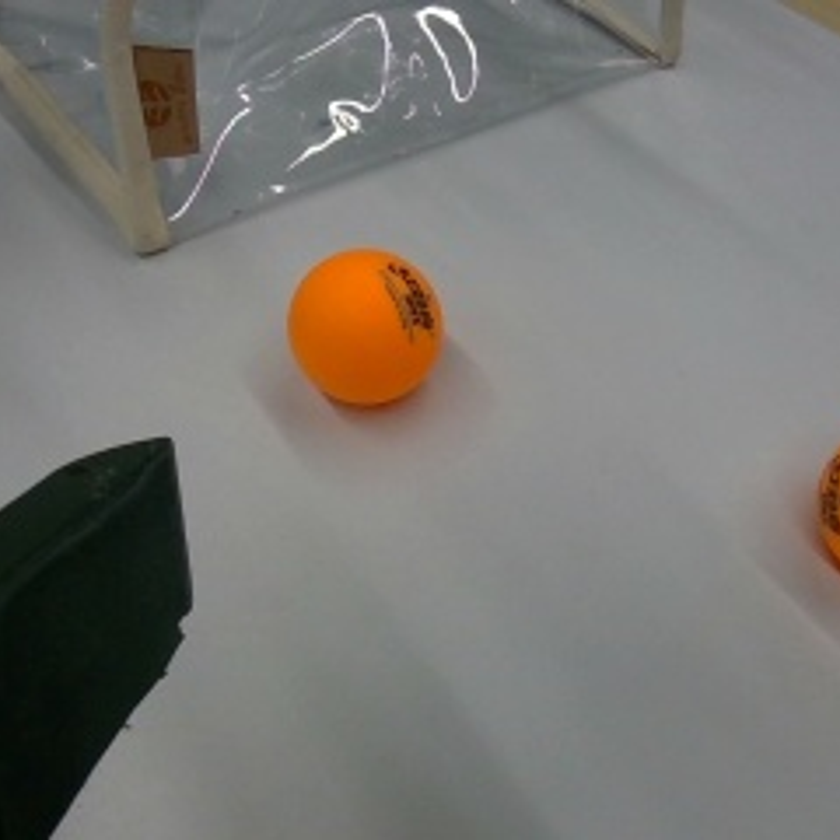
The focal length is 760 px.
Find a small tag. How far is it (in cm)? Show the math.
Location: (162, 64)
Edge pixels: (163, 52), (170, 157)
Size in pixels = sqrt((170 - 163)**2 + (157 - 52)**2) = 105 px
Real size ~ 3.0 cm
Distance = focal length * real size / size in pixels = 760 * 3.0 / 105 = 21.7 cm
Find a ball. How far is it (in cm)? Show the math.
Location: (362, 309)
Edge pixels: (288, 327), (442, 327)
Size in pixels = 442 - 288 = 154 px
Real size ~ 3.9 cm
Distance = focal length * real size / size in pixels = 760 * 3.9 / 154 = 19.2 cm
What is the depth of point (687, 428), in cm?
21.5
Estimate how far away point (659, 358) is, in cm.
23.1
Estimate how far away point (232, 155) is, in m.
0.275
